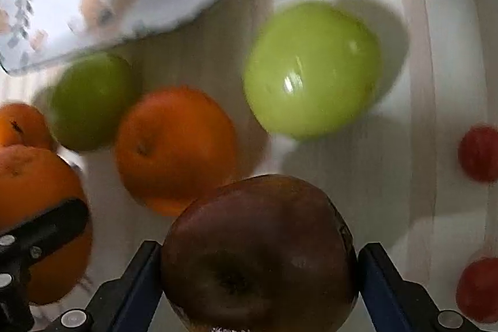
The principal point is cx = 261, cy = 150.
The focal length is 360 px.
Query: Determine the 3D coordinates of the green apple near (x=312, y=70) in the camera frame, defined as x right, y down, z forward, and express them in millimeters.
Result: [19, -31, 123]
